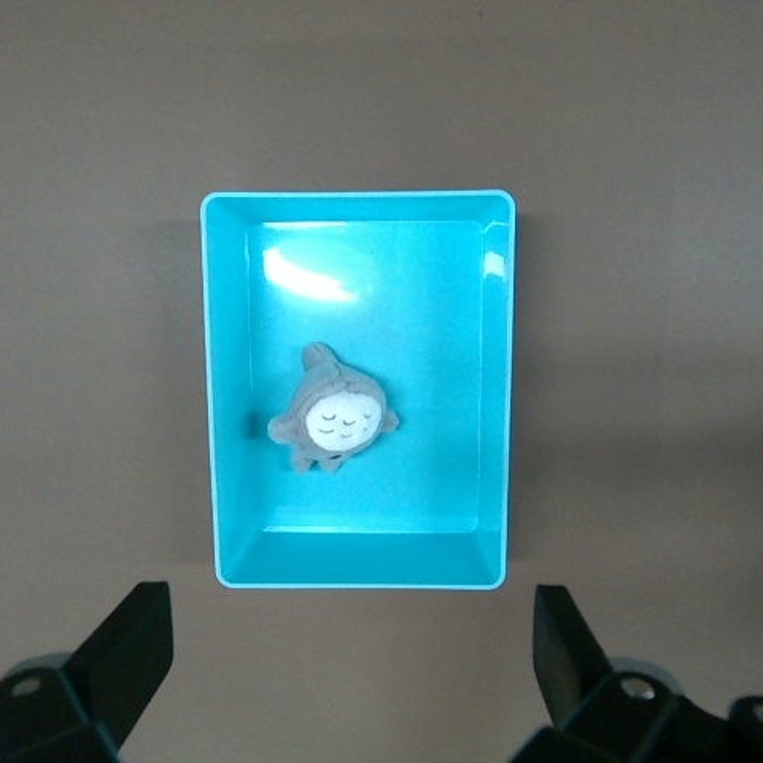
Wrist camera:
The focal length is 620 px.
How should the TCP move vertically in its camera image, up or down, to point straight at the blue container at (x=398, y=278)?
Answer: Direction: up.
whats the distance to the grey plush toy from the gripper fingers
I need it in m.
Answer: About 0.362 meters straight-line.
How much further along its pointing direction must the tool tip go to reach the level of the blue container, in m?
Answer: Roughly 0.426 meters.
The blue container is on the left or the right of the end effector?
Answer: That's right.
